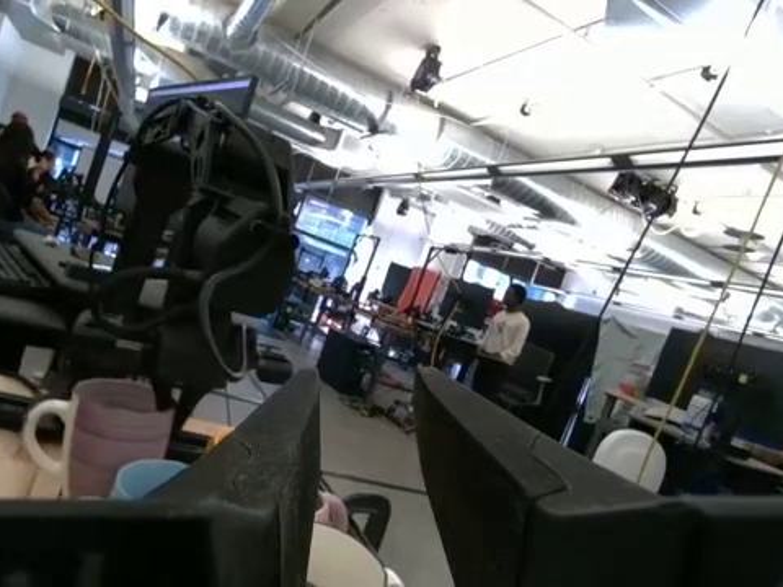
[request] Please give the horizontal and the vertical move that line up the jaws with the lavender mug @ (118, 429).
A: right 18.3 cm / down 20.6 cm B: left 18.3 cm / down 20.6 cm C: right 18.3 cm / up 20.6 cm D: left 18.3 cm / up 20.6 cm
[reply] B
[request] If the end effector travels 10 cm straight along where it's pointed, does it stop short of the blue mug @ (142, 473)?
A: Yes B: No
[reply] A
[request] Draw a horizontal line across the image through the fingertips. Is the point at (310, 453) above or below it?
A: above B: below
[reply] B
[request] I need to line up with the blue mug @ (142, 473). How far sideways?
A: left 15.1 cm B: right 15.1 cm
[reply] A
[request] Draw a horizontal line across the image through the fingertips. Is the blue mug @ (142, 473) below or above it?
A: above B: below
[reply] B
